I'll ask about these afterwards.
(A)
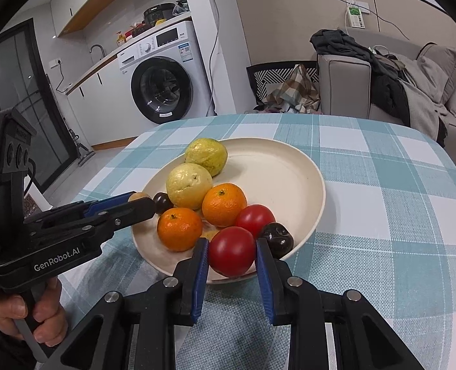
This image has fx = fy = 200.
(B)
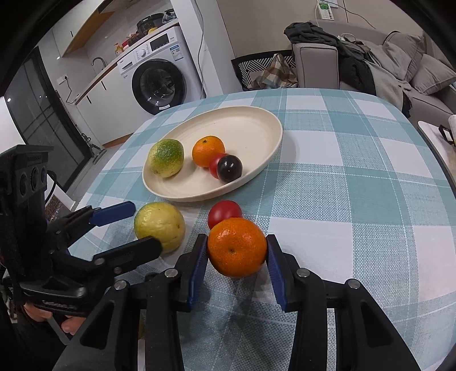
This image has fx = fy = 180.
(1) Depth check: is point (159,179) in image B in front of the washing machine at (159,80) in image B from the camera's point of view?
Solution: Yes.
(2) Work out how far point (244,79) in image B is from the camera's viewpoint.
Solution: It's about 1.306 m away.
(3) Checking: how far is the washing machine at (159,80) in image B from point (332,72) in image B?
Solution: That's roughly 1.268 m.
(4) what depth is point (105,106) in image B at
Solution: Approximately 1.255 m.
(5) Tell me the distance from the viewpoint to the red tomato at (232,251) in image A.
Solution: Roughly 0.107 m from the viewpoint.
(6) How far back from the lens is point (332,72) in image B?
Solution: 0.568 m or so.
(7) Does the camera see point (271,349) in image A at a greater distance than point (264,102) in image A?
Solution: No.
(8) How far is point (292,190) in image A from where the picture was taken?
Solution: It's 0.197 m away.
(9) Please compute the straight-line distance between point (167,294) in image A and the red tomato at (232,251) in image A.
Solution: Estimated: 0.048 m.
